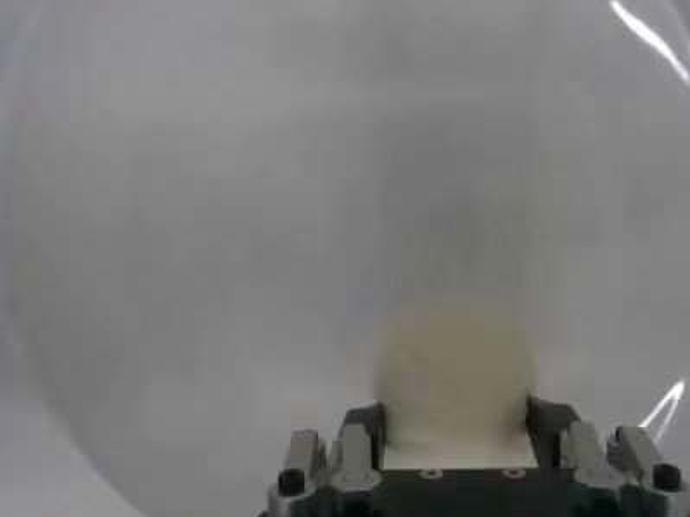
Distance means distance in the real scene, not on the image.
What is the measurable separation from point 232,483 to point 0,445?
9.1 cm

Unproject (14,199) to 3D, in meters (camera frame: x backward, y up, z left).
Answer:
(-0.225, 0.021, 0.117)

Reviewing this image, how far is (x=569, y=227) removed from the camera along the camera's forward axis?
262mm

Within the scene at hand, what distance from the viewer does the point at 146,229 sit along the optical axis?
0.241 metres

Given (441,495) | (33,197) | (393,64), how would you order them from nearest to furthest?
(441,495)
(33,197)
(393,64)

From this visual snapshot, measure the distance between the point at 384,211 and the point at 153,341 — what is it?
11.0cm

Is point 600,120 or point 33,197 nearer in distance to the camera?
point 33,197

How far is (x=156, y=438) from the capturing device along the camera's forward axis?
0.239m

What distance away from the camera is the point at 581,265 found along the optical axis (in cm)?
26.3

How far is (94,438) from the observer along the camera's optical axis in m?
0.232

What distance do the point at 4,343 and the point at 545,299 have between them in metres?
0.230

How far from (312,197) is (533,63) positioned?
0.390ft

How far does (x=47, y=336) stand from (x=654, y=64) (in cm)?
28.0

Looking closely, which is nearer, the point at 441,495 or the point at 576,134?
the point at 441,495

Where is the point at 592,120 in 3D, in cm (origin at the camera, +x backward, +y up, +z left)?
(-25.9, 6.6, -11.7)

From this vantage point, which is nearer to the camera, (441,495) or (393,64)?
(441,495)

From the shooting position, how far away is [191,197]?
9.62 inches

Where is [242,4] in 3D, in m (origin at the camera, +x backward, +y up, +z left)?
(-0.241, 0.101, 0.040)

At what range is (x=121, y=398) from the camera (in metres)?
0.237

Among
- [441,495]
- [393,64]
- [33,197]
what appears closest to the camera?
[441,495]

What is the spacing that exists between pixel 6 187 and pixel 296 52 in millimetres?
119

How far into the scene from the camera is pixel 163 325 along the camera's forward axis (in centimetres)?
24.3

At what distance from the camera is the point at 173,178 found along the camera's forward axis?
9.55 inches
